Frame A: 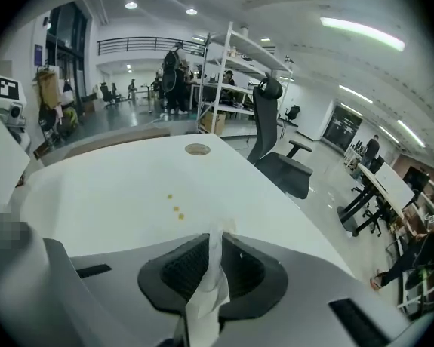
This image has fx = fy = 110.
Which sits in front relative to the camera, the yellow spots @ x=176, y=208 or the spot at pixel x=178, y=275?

the spot at pixel x=178, y=275

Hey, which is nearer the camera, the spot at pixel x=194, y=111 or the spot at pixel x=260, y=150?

the spot at pixel x=260, y=150

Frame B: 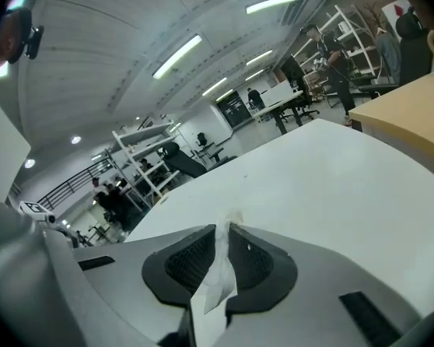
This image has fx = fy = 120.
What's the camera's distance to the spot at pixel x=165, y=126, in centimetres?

313.6 cm

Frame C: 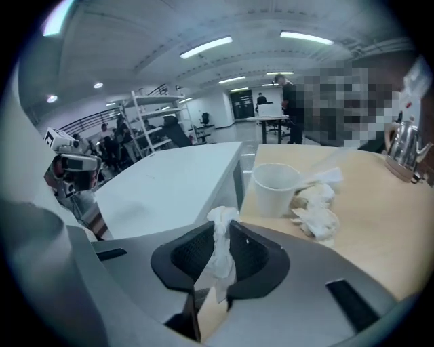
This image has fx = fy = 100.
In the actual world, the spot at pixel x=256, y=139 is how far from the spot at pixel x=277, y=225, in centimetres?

359.3 cm

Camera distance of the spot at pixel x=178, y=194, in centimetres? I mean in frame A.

15.3 cm

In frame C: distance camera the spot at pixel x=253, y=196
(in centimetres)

21.7 cm

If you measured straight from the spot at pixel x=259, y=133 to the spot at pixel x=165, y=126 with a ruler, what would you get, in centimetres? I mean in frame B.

302.8 cm

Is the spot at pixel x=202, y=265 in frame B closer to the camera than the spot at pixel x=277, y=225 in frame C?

yep

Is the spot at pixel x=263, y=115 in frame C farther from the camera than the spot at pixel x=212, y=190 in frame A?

yep

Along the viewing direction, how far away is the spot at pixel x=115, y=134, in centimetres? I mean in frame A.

149.1 cm

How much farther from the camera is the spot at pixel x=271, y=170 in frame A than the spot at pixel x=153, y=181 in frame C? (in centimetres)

54.6 cm

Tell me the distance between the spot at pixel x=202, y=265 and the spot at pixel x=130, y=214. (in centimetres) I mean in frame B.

398.3 cm

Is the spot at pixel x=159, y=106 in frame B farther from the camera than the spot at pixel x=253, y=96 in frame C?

nope

